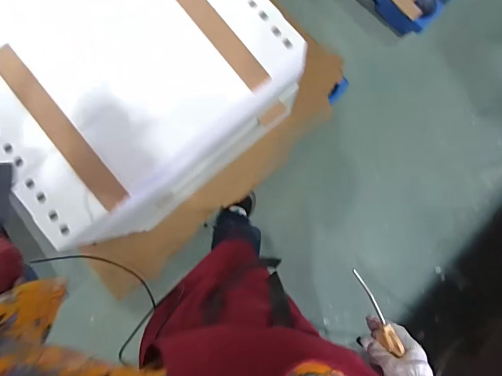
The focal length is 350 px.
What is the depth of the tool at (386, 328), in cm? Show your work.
Edge pixels: (352, 269), (404, 354)
True size across the line of sight ~ 15.0 cm
Size in the image = sqrt((404 - 352)**2 + (354 - 269)**2) = 100 px
Depth = focal length * true size / size in the image = 350 * 15.0 / 100 = 52.5 cm
